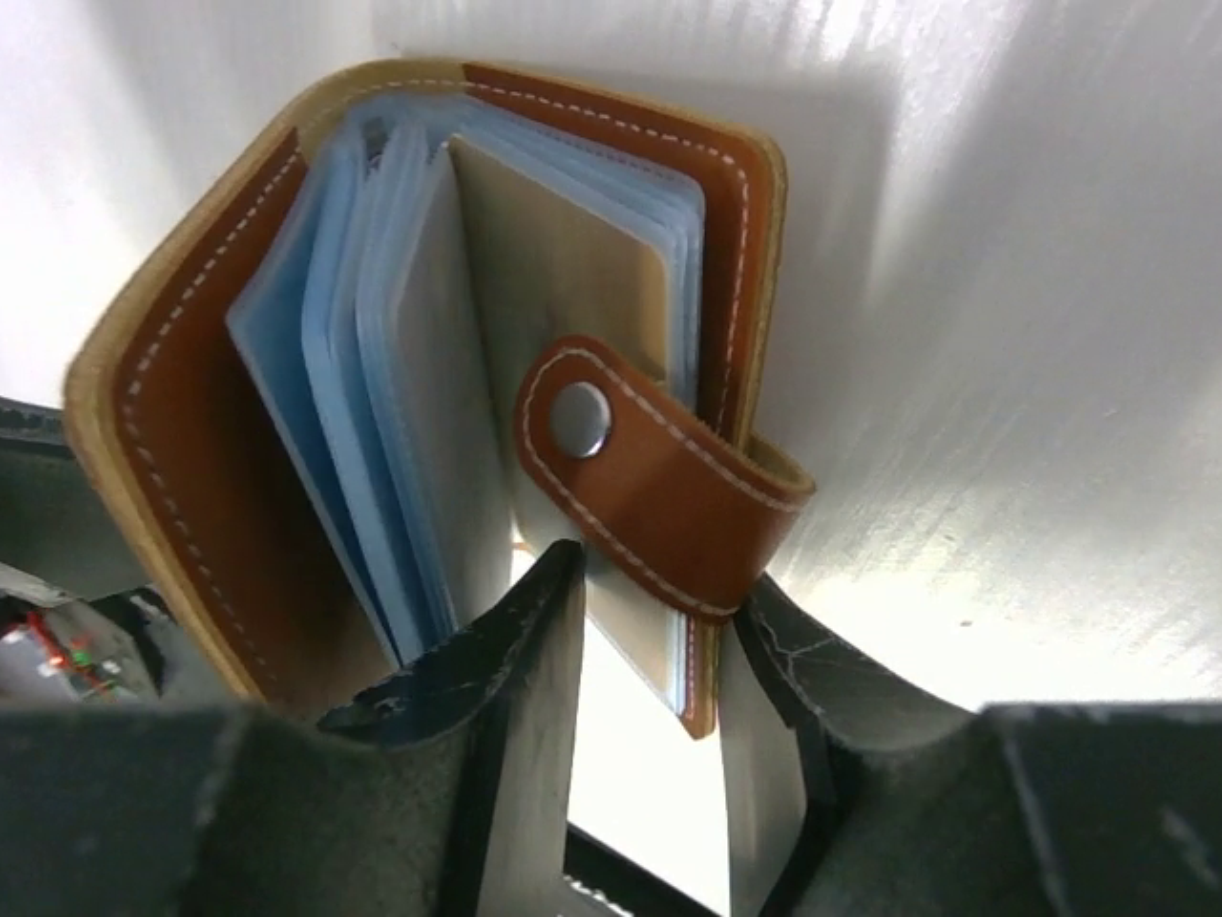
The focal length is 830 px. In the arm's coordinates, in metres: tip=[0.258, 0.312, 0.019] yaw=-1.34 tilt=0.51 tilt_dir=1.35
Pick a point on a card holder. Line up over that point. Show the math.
Card holder: at (421, 362)
Spot straight below the gripper: (674, 512)
Offset right in the picture ≈ -0.014 m
Offset up in the picture ≈ 0.053 m
Picture right, in the arm's axes = (cos(yaw), sin(yaw)) = (cos(-1.34), sin(-1.34)) = (0.229, -0.973)
Picture up, in the arm's axes = (-sin(yaw), cos(yaw)) = (0.973, 0.229)
Move = offset right × picture right + offset up × picture up = -0.014 × (0.229, -0.973) + 0.053 × (0.973, 0.229) = (0.048, 0.026) m
New position = tip + move = (0.258, 0.312) + (0.048, 0.026) = (0.306, 0.338) m
Length of the move = √(0.048² + 0.026²) = 0.055 m
Lined up before moving (within 0.02 m)? 0.055 ≥ 0.02, so no
